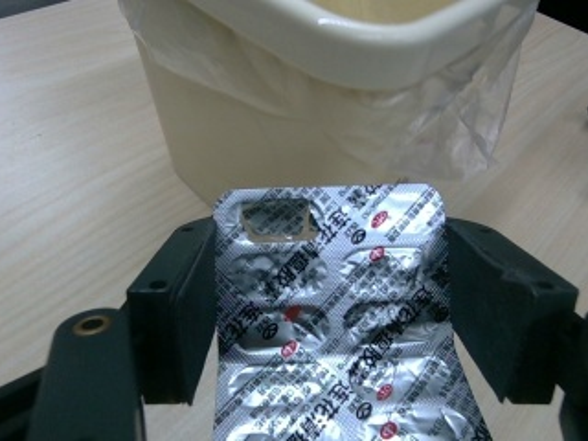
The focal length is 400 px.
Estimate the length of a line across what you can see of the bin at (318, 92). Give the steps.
True span: about 17.9 cm
Edge pixels: (155, 101), (508, 101)
Span in pixels = 508 - 155 = 353 px
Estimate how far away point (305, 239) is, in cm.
9.7
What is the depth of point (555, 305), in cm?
6.7
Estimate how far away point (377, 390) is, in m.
0.086
